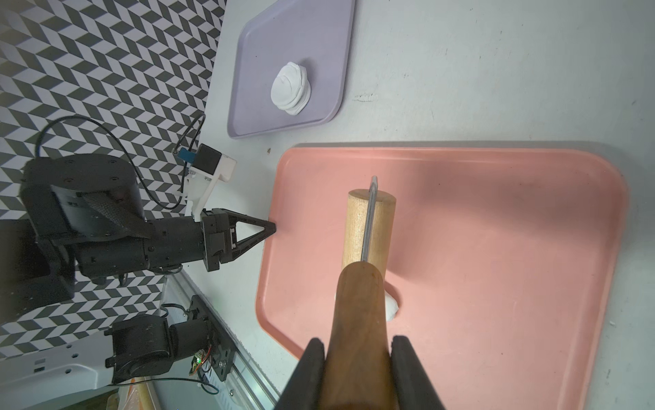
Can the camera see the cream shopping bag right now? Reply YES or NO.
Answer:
NO
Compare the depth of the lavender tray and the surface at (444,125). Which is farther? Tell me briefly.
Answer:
The lavender tray, by depth.
